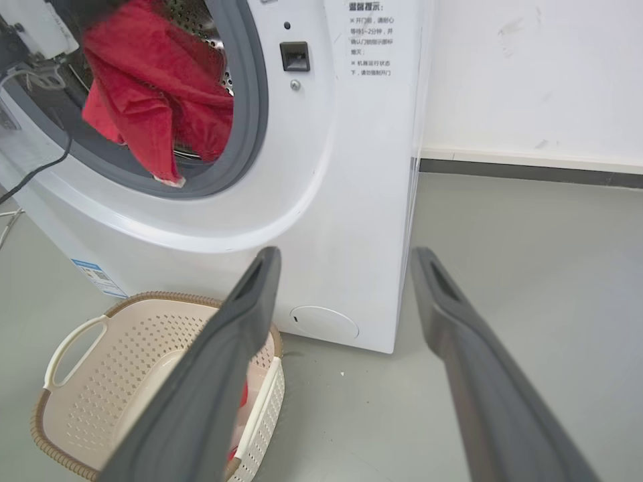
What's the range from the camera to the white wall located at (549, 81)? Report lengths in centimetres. 71 cm.
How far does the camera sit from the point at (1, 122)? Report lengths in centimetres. Its depth is about 43 cm.
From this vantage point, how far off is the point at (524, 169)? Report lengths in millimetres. Its depth is about 865 mm.
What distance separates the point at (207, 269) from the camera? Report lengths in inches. Its depth is about 20 in.
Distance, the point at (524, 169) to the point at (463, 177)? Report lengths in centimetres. Around 16 cm.
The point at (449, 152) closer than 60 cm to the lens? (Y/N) N
